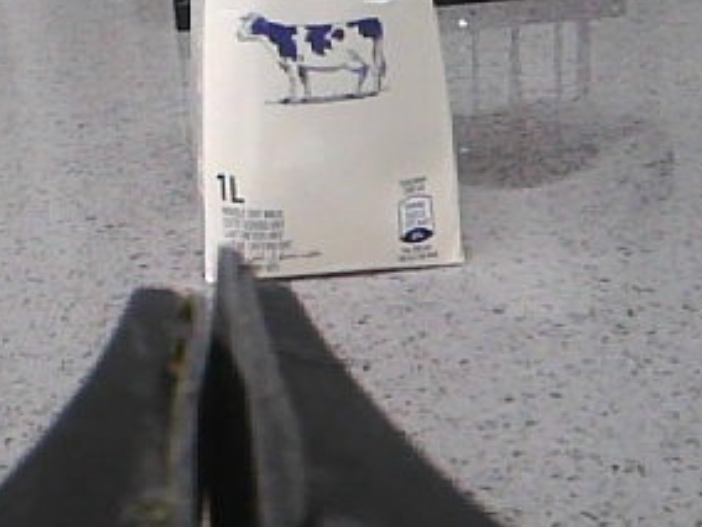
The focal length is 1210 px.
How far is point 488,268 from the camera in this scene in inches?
14.32

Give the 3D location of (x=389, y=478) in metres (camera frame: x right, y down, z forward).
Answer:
(0.002, 0.014, 0.082)

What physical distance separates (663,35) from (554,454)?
1.040 ft

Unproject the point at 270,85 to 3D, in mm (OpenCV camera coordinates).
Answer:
(-21, -47, 321)

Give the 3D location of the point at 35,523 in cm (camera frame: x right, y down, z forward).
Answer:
(-1.9, 1.5, 7.4)

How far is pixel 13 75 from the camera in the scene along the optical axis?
0.546 m

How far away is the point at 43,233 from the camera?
0.395 m

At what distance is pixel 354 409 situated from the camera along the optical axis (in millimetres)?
91

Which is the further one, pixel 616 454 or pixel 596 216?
pixel 596 216

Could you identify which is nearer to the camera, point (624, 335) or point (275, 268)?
point (624, 335)

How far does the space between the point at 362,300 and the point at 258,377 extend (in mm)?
254

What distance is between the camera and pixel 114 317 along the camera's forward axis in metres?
0.345

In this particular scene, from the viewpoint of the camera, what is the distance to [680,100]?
0.481 m

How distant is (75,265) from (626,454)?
6.79 inches

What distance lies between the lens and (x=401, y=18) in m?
0.316

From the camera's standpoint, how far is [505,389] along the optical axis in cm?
30.9

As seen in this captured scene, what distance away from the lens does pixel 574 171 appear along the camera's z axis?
0.425 meters

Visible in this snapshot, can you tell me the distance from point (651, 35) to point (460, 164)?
16.9cm

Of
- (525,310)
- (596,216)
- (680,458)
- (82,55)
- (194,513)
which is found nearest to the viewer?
(194,513)

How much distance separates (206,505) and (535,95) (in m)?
0.402

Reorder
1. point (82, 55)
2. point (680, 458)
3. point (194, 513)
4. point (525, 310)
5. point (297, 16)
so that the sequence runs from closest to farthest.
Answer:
point (194, 513)
point (680, 458)
point (297, 16)
point (525, 310)
point (82, 55)

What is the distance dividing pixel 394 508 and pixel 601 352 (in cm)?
25.3

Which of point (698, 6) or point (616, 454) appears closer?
point (616, 454)
